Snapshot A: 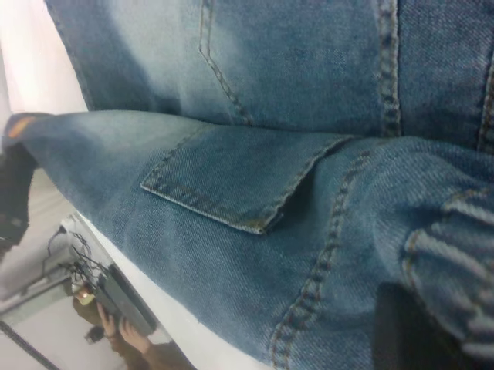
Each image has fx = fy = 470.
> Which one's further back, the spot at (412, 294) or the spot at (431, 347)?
The spot at (412, 294).
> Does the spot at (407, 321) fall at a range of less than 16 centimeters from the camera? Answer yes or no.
Yes.
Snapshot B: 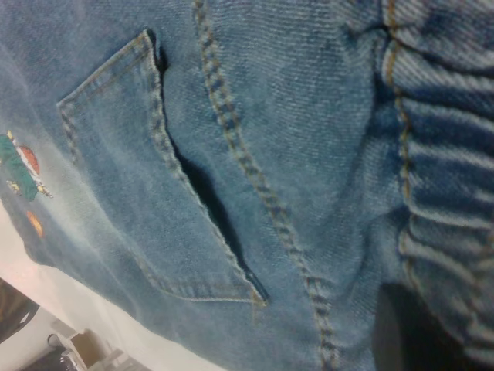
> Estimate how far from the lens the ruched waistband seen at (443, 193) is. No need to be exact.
11 centimeters.
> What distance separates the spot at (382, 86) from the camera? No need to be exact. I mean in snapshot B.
11 centimeters.
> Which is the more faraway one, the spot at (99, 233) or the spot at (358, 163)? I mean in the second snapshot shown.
The spot at (99, 233).
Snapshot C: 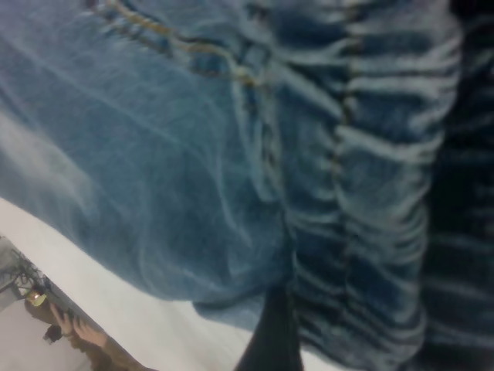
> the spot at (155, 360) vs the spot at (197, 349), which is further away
The spot at (155, 360).
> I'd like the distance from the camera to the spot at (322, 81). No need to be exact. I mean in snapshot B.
12 centimeters.
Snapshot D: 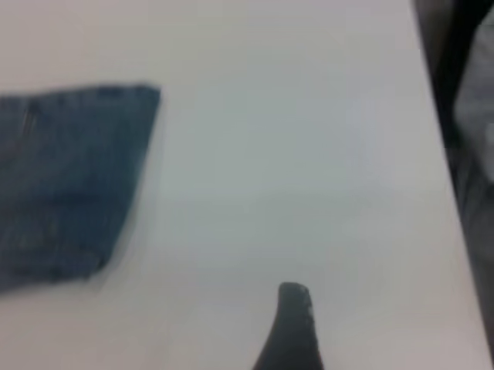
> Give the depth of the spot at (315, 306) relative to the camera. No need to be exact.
39 centimeters.
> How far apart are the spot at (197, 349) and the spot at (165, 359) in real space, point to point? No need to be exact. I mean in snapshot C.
18 centimeters.
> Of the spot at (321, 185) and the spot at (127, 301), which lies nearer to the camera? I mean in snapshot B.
The spot at (321, 185).
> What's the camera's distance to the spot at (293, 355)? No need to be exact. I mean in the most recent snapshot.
9 centimeters.
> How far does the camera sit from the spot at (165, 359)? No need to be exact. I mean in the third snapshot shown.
66 centimeters.
